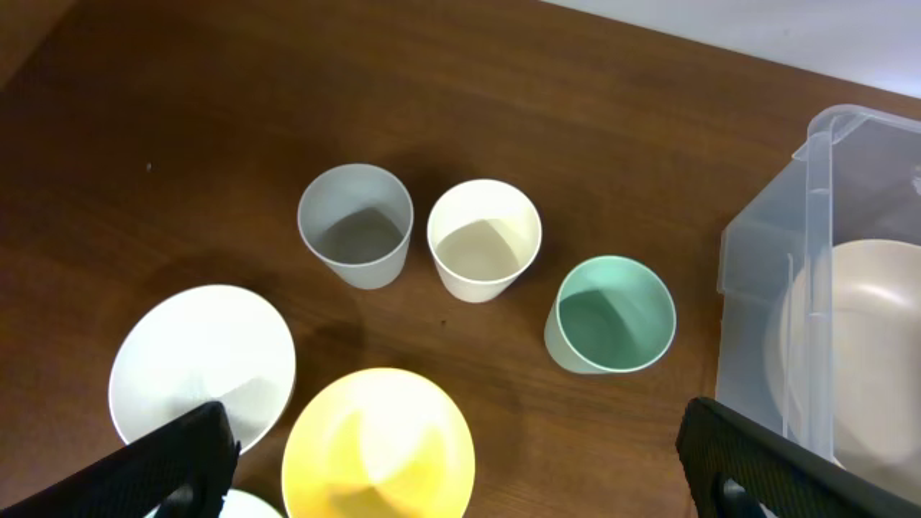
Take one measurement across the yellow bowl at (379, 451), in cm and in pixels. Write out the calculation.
Actual size ≈ 12.1 cm
Edges: (287, 443), (472, 443)
Size in pixels = 472 - 287 = 185 px
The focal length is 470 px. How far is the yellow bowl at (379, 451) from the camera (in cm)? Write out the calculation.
Depth = focal length · actual size / size in pixels = 470 · 12.1 / 185 = 30.7 cm
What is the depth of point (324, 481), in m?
0.318
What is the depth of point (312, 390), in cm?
35.2
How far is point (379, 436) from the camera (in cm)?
33.7
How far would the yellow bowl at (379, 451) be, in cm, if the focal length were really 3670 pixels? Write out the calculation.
Depth = focal length · actual size / size in pixels = 3670 · 12.1 / 185 = 240.0 cm
